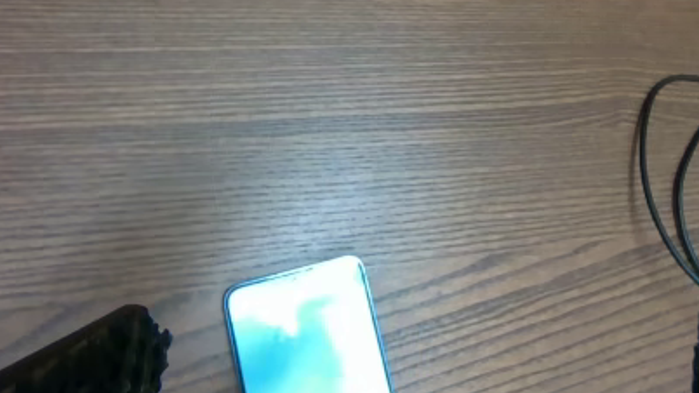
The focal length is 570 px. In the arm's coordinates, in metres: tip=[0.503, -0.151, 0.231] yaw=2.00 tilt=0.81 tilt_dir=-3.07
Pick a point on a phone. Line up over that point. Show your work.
Phone: pixel (303, 327)
Where the gripper would land: (283, 310)
Error right in the picture ~ 0.011 m
Error up in the picture ~ -0.009 m
Picture right, in the arm's axes = (cos(yaw), sin(yaw)) = (cos(2.00), sin(2.00)) = (-0.416, 0.909)
Picture up, in the arm's axes = (-sin(yaw), cos(yaw)) = (-0.909, -0.416)
Move = error right * picture right + error up * picture up = 0.011 * (-0.416, 0.909) + (-0.009) * (-0.909, -0.416) = (0.004, 0.014) m
New position = tip + move = (0.503, -0.151) + (0.004, 0.014) = (0.507, -0.137) m
Distance to move = sqrt(0.004**2 + 0.014**2) = 0.015 m
Already lined up (within 0.02 m)? 0.015 < 0.02, so yes
